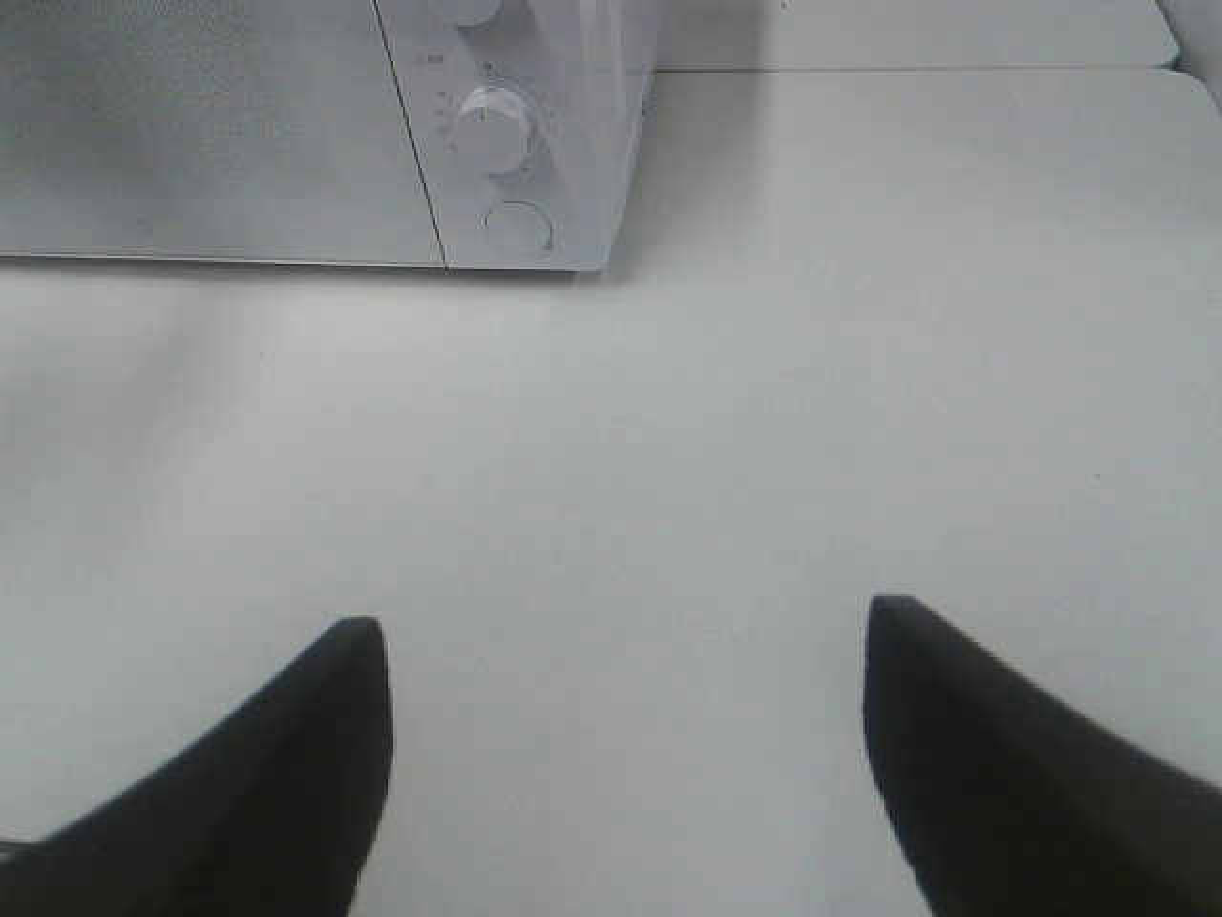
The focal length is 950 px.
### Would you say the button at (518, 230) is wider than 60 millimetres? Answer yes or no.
no

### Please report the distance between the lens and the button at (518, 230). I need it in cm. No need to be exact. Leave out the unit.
50

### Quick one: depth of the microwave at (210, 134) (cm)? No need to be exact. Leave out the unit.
48

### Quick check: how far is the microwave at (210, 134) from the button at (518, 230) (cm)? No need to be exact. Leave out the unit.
16

